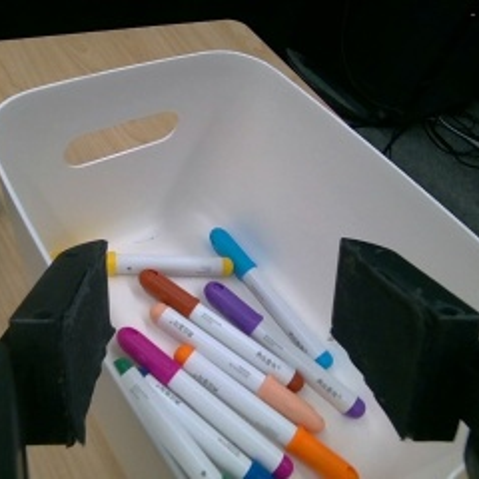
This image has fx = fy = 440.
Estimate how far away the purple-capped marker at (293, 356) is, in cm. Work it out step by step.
Physical size: about 13.3 cm
Edges: (208, 286), (362, 413)
Size in pixels = sqrt((362 - 208)^2 + (413 - 286)^2) = 200 px
Distance = focal length * physical size / size in pixels = 440 * 13.3 / 200 = 29.3 cm
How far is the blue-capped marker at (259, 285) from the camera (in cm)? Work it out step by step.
Physical size: about 13.4 cm
Edges: (212, 230), (329, 366)
Size in pixels = sqrt((329 - 212)^2 + (366 - 230)^2) = 179 px
Distance = focal length * physical size / size in pixels = 440 * 13.4 / 179 = 32.9 cm
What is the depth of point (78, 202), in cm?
29.7
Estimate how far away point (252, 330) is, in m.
0.31
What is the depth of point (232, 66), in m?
0.28
